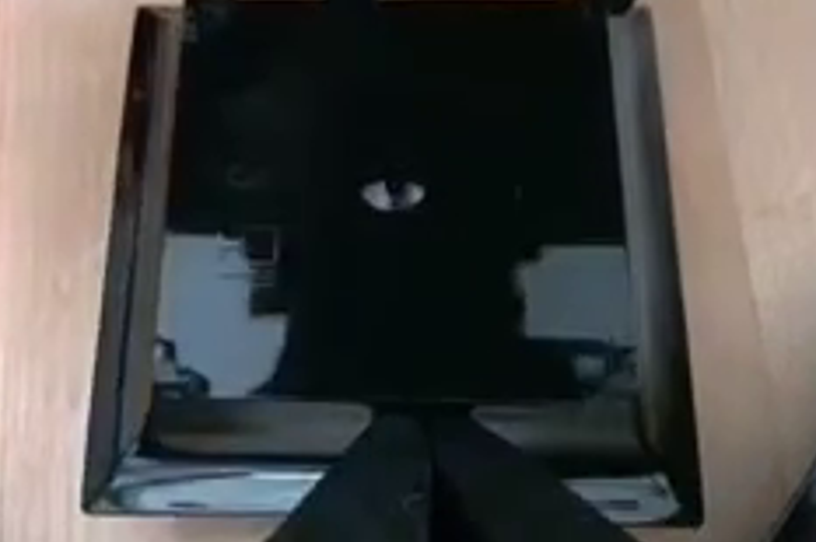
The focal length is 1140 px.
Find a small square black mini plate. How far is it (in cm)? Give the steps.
Pixel: (390, 250)
Endpoints: (111, 250), (675, 261)
Span in pixels = √((675 − 111)² + (261 − 250)²) = 564 px
Physical span ≈ 5.8 cm
Distance = focal length × physical span ÷ span in pixels = 1140 × 5.8 ÷ 564 = 11.7 cm
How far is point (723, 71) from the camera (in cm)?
13.8
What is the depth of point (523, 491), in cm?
8.3
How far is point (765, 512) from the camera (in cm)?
12.0
